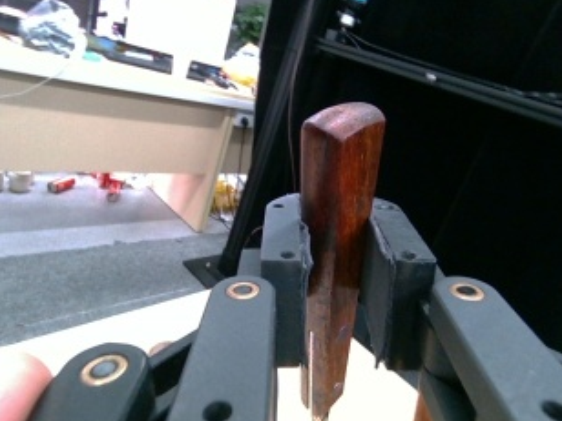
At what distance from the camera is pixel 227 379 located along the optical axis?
2.08 inches

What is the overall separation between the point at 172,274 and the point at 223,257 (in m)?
0.22

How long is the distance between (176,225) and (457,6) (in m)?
1.58

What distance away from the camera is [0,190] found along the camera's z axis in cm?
191.2

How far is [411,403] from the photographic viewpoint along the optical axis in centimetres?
49.4

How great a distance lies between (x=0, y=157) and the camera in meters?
1.34

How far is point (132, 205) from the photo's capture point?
7.060ft

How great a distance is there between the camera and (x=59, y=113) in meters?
1.39

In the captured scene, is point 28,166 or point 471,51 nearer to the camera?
point 471,51

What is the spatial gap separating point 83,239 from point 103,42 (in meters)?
0.84

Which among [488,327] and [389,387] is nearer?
[488,327]

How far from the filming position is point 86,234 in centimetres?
179.1

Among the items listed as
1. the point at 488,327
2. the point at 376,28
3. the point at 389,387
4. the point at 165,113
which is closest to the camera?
the point at 488,327

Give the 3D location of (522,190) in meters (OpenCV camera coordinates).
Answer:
(0.615, -0.051, 0.979)

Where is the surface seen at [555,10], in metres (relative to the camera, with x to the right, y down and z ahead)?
(0.670, -0.490, 0.930)

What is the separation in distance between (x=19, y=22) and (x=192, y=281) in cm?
112.4

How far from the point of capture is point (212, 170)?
1.95 m

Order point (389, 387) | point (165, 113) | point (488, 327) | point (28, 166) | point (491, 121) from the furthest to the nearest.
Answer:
point (165, 113), point (28, 166), point (491, 121), point (389, 387), point (488, 327)

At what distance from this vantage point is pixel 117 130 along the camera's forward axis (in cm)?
155.1

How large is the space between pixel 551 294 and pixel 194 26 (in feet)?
5.83

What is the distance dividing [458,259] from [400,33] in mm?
699

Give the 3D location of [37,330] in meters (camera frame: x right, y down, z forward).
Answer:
(-0.750, 0.372, 1.244)
